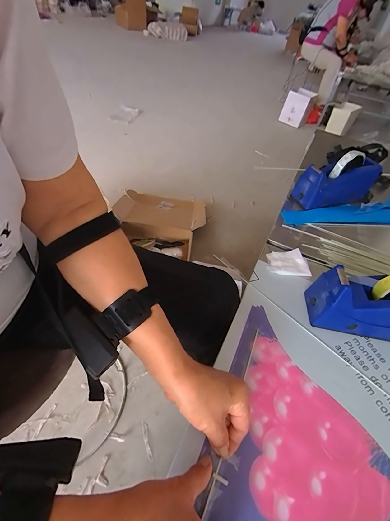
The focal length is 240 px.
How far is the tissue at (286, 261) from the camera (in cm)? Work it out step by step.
Opposite edges: (268, 262), (307, 262)
Physical span ≈ 8.0 cm
Span in the image = 307 - 268 = 39 px
Depth = focal length * physical span / span in the image = 240 * 8.0 / 39 = 49.2 cm
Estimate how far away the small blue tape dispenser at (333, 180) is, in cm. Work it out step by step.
Opposite edges: (295, 183), (381, 172)
Physical span ≈ 21.9 cm
Span in the image = sqrt((381 - 295)^2 + (183 - 172)^2) = 87 px
Depth = focal length * physical span / span in the image = 240 * 21.9 / 87 = 60.4 cm
